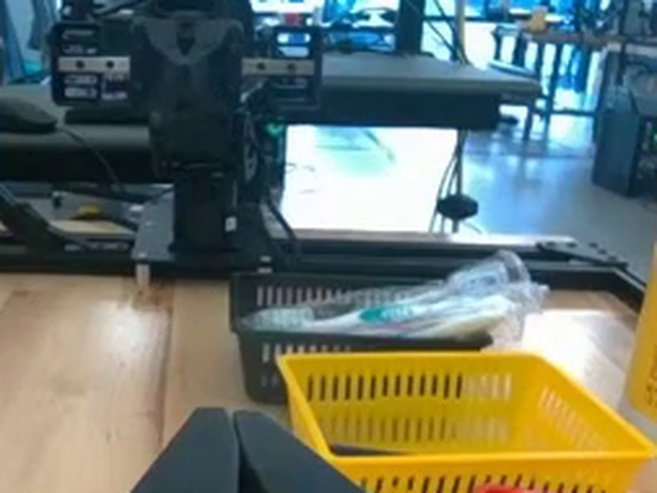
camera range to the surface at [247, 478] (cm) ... 8.4
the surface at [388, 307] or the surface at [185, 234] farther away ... surface at [185, 234]
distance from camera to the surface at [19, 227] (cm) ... 73.3
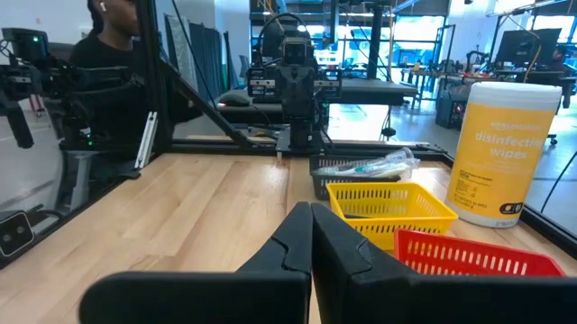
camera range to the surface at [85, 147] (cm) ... 78.0
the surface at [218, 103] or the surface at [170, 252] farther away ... surface at [218, 103]
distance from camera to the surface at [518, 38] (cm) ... 354.9
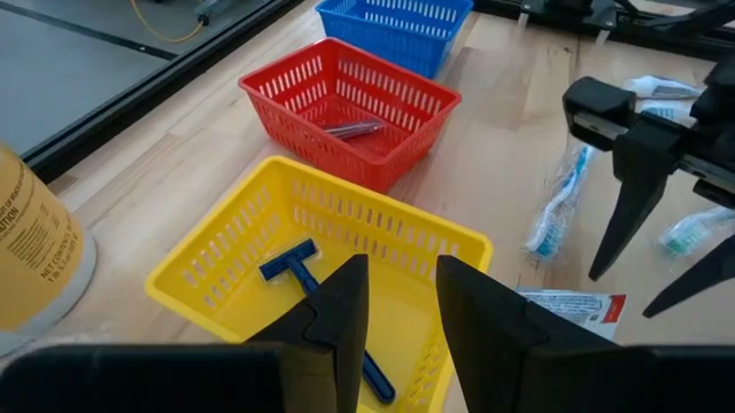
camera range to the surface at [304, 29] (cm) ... 49.0
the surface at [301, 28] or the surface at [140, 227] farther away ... surface at [301, 28]
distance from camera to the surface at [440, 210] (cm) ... 29.8
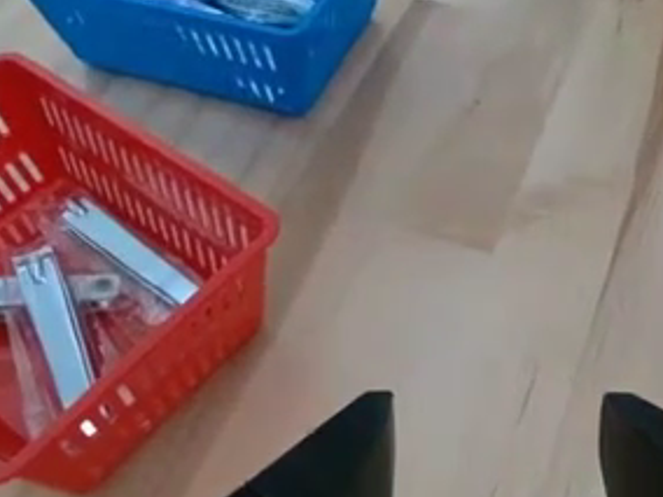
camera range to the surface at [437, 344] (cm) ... 27.9
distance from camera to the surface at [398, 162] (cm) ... 33.9
